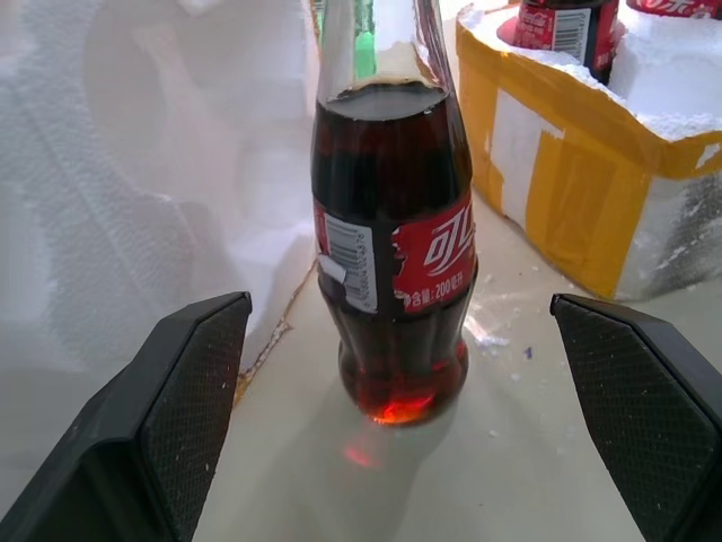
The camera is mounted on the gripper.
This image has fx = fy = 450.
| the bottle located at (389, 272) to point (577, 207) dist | 12 centimeters |
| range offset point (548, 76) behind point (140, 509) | 14 centimeters |
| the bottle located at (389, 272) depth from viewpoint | 14 centimeters |
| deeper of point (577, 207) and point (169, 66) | point (577, 207) |
